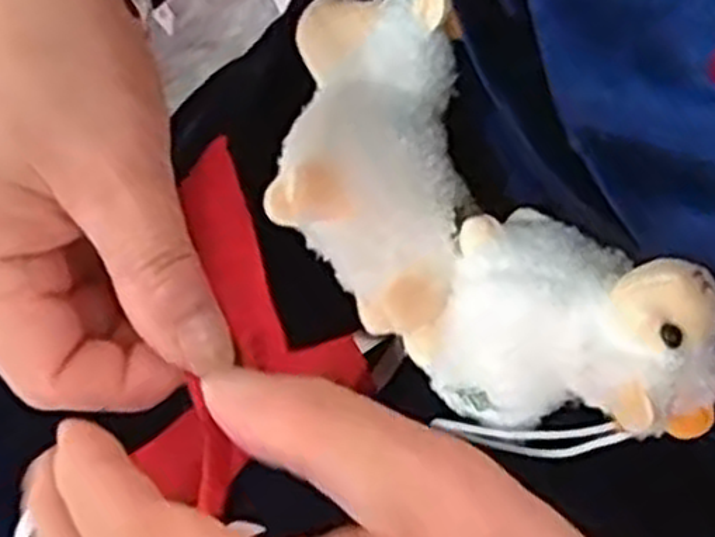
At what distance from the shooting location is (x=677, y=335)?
31.2 cm

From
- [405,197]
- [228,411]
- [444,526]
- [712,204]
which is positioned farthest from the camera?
[405,197]

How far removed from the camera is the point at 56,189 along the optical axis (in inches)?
9.94

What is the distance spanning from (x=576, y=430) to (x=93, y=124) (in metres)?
0.20

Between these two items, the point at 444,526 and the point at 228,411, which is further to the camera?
the point at 228,411

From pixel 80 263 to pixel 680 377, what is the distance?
0.18m

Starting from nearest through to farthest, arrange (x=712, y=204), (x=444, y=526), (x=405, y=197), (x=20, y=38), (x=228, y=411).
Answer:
(x=444, y=526) → (x=228, y=411) → (x=20, y=38) → (x=712, y=204) → (x=405, y=197)

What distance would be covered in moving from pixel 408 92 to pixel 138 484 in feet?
0.62

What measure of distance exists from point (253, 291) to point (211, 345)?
2.2cm

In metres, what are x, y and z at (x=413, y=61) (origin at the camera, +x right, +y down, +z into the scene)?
(0.020, -0.074, 0.356)

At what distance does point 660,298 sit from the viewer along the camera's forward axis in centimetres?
31.2

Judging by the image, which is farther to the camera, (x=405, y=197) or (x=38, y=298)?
(x=405, y=197)

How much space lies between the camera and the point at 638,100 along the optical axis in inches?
11.96

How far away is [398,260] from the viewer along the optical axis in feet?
1.17

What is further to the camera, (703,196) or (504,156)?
(504,156)

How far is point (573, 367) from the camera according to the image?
32.6cm

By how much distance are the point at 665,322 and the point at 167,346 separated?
155 mm

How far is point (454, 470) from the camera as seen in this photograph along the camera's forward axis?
21.1 cm

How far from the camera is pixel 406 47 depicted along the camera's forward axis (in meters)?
0.36

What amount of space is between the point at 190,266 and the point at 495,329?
120mm

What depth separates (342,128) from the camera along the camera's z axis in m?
0.35

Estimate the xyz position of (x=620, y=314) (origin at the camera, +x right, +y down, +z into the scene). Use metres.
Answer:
(0.083, 0.014, 0.316)

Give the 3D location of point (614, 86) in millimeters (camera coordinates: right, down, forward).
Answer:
(80, -56, 308)
